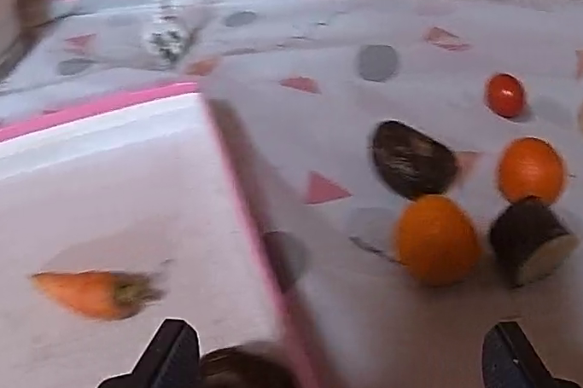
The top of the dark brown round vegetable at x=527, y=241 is 3.0 centimetres above the table.
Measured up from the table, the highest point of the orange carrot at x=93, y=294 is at 1.8 centimetres.
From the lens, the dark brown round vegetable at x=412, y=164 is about 26.1 centimetres away.
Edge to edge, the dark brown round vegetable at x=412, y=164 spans 4.7 centimetres.
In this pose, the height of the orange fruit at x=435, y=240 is 3.2 centimetres.
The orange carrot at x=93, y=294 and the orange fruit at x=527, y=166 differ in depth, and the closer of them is the orange carrot.
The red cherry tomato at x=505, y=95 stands 2.1 centimetres high.
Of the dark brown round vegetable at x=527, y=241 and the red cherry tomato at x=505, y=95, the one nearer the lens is the dark brown round vegetable.
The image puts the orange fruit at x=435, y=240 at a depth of 21.6 centimetres.
